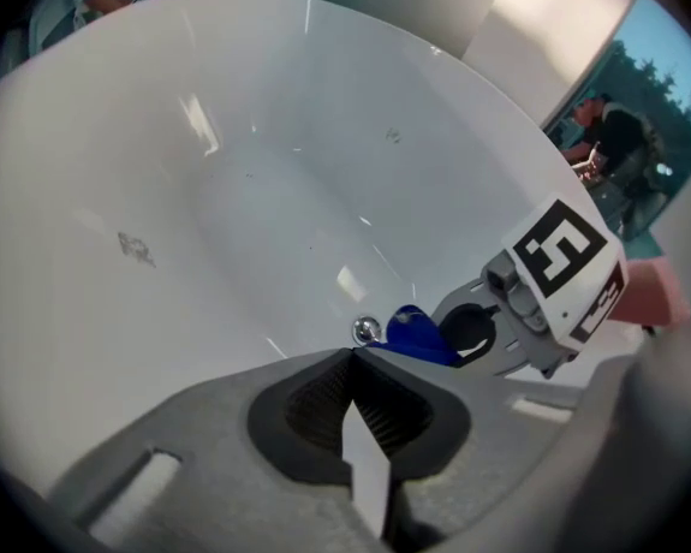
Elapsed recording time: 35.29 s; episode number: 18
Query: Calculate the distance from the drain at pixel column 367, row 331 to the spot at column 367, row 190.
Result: About 13.7 in
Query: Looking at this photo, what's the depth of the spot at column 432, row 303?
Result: About 15.9 in
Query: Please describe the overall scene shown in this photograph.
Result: The photograph looks into a large, smooth white basin resembling a bathtub, with grey gripper jaws in the foreground. A second grey gripper bearing black-and-white square patterns reaches in from the right beside a blue object. A person wearing a cap appears in a mirror-like area at the upper right.
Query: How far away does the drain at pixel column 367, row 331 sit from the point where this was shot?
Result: About 15.8 in
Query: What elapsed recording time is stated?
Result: 35.29 s
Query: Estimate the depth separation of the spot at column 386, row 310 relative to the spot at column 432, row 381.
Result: About 14.0 in
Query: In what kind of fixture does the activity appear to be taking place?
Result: A white bathtub
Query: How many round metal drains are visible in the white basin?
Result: One drain
